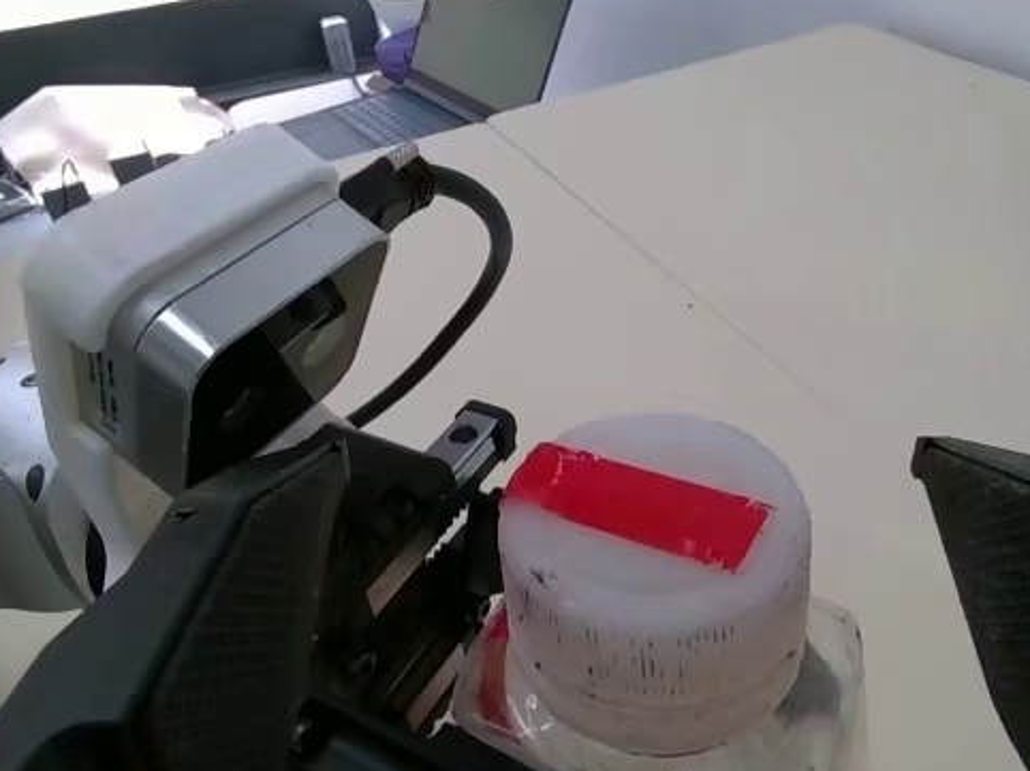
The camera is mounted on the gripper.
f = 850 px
Query: Set the gripper width for the whitish cap at (650, 537): how wide is it? (Unit: centimetres) Number only.
Result: 3.7
Query: What's the depth to the whitish cap at (650, 537)? (Unit: centimetres) Number only.
Result: 10.0
